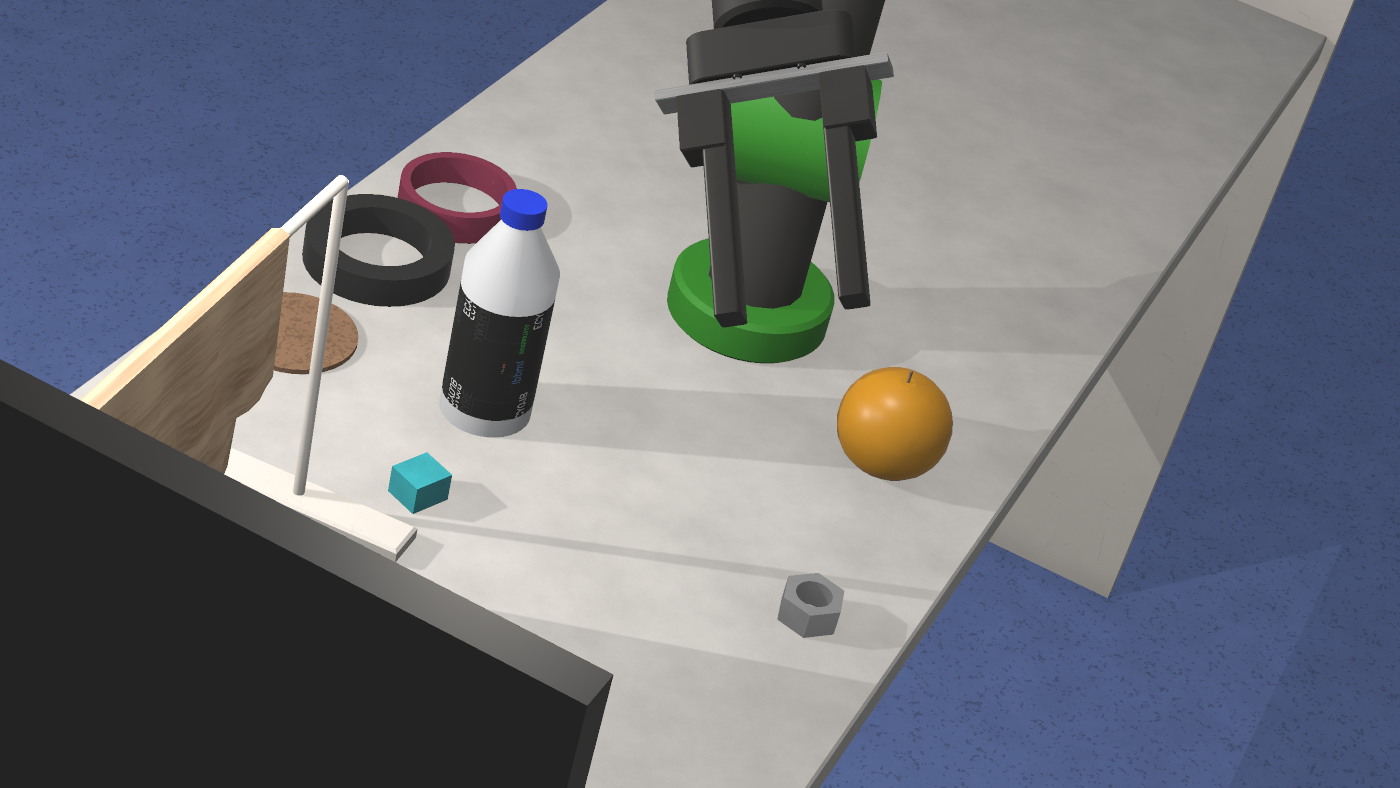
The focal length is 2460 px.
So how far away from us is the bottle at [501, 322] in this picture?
Around 165cm

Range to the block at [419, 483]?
Around 163cm

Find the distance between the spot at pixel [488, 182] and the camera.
Around 195cm

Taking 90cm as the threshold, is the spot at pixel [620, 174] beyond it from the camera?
Yep

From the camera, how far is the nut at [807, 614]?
Around 161cm

